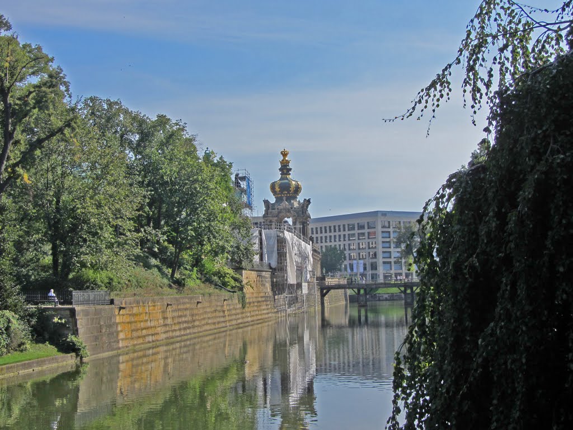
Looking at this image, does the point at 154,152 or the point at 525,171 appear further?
the point at 154,152

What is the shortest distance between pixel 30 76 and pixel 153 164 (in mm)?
15488

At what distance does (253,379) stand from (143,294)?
13080mm

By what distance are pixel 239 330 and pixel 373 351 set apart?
1436cm

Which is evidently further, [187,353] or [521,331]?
[187,353]

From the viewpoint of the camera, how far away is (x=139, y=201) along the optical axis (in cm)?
3334

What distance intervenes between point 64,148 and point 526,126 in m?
26.1

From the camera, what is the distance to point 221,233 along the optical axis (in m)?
41.5

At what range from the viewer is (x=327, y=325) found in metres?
50.0

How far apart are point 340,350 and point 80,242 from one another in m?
12.4

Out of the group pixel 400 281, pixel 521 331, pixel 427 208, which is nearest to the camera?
pixel 521 331

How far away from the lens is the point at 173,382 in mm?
20969

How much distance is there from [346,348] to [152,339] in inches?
365

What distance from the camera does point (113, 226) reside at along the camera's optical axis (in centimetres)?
3291

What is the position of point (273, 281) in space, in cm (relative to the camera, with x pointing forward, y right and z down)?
(5941, -115, 585)

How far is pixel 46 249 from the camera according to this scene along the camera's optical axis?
30.9m

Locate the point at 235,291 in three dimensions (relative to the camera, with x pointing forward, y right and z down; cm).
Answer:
(4612, -348, 523)

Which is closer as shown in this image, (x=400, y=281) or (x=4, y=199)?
(x=4, y=199)

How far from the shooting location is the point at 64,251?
28625 millimetres

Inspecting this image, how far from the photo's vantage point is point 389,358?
26594 millimetres

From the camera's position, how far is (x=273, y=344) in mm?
34312

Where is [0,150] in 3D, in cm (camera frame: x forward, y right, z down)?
(2694, -1134, -257)

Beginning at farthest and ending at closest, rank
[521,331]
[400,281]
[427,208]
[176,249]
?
[400,281] > [176,249] > [427,208] > [521,331]
